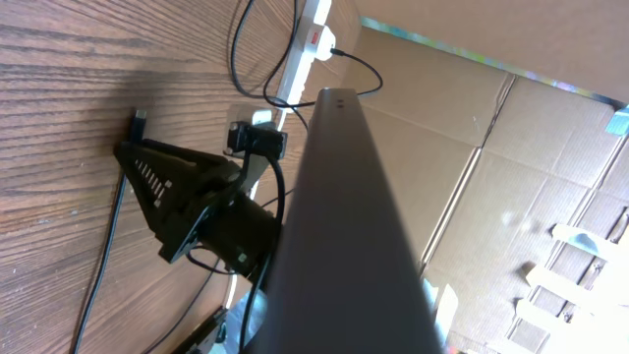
[request] Checking: how far is the point at (561, 238) from my camera right now?
[reply] Approximately 885 millimeters.
[request] Checking: how far is the point at (562, 117) from my camera right now?
[reply] Approximately 843 millimeters.
[request] Checking: how far is the point at (366, 42) from my camera right now?
[reply] Approximately 949 millimeters.
[request] Checking: how far is the point at (249, 16) from my camera right now?
[reply] Approximately 389 millimeters.
[request] Checking: how far is the point at (589, 81) from my camera right now?
[reply] Approximately 722 millimeters.
[request] Checking: how far is the point at (214, 327) from my camera right now?
[reply] Approximately 648 millimeters.
[request] Estimate the camera's range to the point at (495, 217).
[reply] Approximately 922 millimeters.
